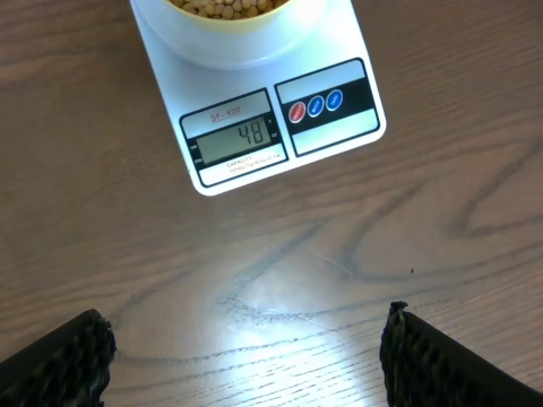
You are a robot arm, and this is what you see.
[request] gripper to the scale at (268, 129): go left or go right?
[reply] Right
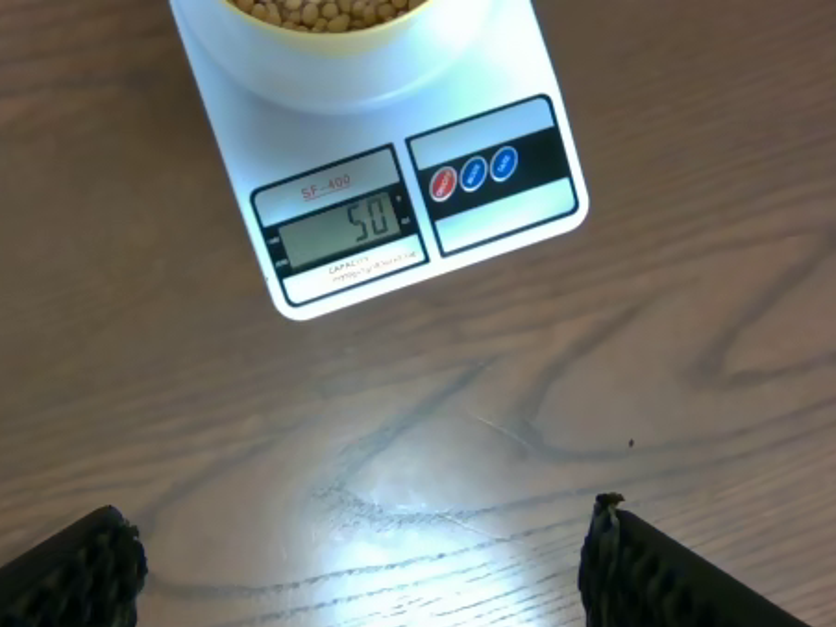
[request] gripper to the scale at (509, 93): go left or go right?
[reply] Right
